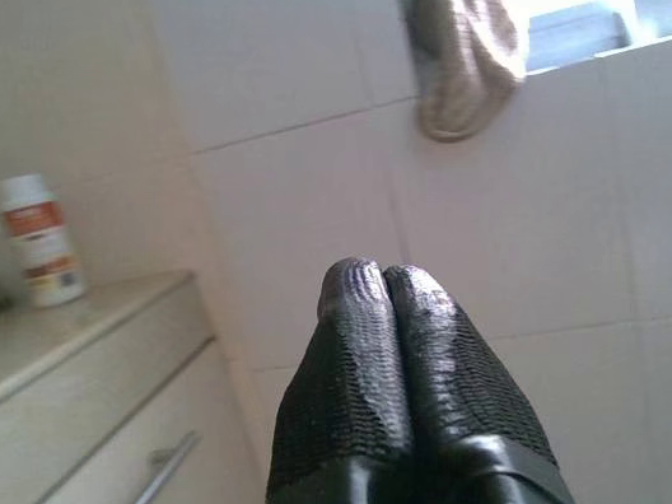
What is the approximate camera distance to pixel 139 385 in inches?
17.76

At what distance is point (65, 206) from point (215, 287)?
0.203 m

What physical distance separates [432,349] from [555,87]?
0.438m

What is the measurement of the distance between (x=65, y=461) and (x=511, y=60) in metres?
0.465

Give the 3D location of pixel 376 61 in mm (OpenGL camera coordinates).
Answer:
(36, 174, -462)

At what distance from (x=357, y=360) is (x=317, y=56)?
45.8 centimetres

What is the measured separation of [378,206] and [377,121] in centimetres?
8.2

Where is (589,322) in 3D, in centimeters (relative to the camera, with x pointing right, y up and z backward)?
(24.3, -6.8, -49.0)

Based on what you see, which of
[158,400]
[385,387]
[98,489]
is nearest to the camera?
[385,387]

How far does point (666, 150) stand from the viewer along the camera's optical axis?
1.421 ft

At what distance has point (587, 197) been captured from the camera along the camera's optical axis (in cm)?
45.7

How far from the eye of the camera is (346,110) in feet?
1.584

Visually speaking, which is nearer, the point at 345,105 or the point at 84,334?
the point at 84,334

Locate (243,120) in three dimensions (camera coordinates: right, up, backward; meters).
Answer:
(-0.093, 0.132, -0.514)

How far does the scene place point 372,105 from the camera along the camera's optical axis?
1.558 ft

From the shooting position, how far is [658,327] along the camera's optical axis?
47.9cm

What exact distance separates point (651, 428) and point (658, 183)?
0.247 m

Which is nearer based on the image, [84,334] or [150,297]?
[84,334]

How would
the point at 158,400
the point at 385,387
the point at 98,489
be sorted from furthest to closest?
the point at 158,400
the point at 98,489
the point at 385,387

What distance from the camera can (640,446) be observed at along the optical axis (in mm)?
517

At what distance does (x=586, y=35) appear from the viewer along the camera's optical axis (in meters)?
0.486

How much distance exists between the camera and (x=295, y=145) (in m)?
0.507

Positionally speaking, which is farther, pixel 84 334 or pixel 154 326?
pixel 154 326
